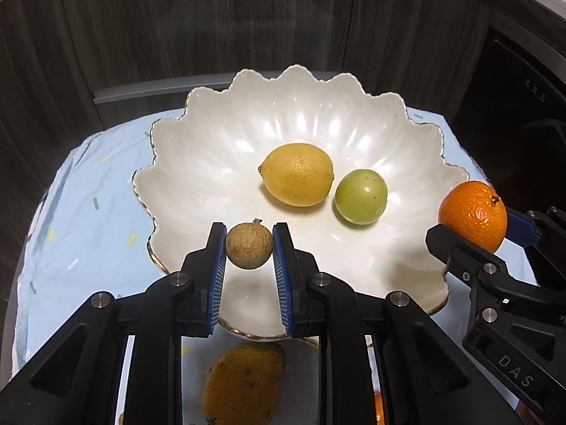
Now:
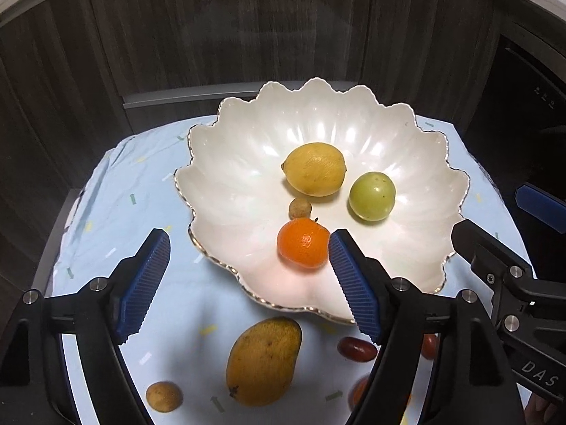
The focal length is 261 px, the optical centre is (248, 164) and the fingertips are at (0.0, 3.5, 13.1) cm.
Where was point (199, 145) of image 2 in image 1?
[163, 142]
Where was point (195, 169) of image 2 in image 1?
[159, 169]
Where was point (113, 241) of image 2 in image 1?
[77, 251]
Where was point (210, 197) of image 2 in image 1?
[176, 200]
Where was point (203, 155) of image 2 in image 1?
[168, 153]
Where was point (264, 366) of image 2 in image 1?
[243, 396]
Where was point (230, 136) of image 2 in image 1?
[200, 130]
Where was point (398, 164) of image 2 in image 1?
[388, 159]
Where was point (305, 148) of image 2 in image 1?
[284, 149]
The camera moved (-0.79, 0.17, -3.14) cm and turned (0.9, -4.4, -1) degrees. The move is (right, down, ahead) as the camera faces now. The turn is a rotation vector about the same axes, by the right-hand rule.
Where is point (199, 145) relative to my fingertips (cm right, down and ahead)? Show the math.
Match in image 1: (163, 142)
Lens distortion: too large to triangulate
Depth ≈ 25.9 cm
Right of the camera ≈ -5.0 cm
Down from the camera ≈ -2.0 cm
Offset = (right, down, depth) - fingertips = (-5.0, -2.0, 25.9) - (0.0, 3.5, 13.1) = (-5.0, -5.5, 12.8) cm
Between the fingers? no
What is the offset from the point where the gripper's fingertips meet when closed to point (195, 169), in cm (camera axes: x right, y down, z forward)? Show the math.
Match in image 1: (159, 169)
Lens distortion: too large to triangulate
Depth ≈ 24.2 cm
Right of the camera = (x - centre x) · depth / focal length = (195 - 248) · 24.2 / 261 = -4.9 cm
Down from the camera = (y - centre y) · depth / focal length = (169 - 164) · 24.2 / 261 = 0.5 cm
Offset = (right, down, depth) - fingertips = (-4.9, 0.5, 24.2) - (0.0, 3.5, 13.1) = (-4.9, -3.0, 11.1) cm
Between the fingers? no
